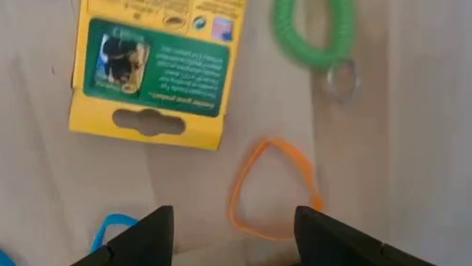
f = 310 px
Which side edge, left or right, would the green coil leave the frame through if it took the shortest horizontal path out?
right
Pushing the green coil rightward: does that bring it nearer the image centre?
no
